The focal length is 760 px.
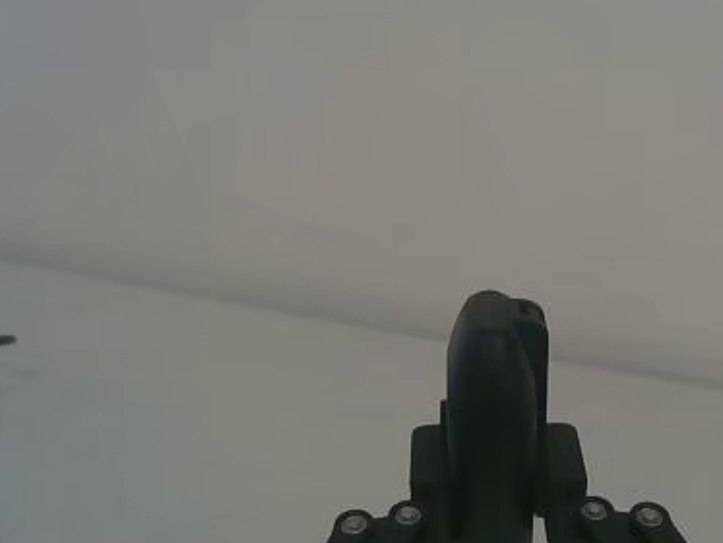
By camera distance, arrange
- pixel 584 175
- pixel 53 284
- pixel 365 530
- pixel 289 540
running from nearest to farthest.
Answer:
pixel 365 530, pixel 289 540, pixel 584 175, pixel 53 284

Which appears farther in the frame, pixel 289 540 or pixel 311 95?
pixel 311 95

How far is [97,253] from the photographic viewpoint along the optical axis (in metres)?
0.688

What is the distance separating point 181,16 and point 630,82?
1.040 ft

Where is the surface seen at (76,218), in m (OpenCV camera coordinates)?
(-0.239, -0.045, 0.683)

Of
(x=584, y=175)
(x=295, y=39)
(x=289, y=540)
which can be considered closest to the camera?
(x=289, y=540)

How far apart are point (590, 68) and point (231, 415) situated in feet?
0.974

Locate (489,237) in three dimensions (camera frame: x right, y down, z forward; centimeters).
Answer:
(8.9, -2.3, 52.2)

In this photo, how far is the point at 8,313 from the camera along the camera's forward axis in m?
0.616

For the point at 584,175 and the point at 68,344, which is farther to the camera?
the point at 68,344

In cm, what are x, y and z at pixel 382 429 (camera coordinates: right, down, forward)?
(1.3, 8.9, 43.1)

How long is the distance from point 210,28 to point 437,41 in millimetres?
169

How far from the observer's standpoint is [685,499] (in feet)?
1.186

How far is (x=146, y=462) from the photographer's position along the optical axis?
0.419 m

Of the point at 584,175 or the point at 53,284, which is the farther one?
the point at 53,284

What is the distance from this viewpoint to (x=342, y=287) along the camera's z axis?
0.591 m

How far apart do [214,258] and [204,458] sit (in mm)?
247

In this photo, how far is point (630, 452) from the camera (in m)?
0.403

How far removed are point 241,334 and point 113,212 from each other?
179 millimetres

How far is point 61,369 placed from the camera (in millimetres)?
528

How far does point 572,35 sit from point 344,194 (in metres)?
0.198

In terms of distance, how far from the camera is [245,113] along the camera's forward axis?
56.9 centimetres

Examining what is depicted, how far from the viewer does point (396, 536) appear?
14.1cm
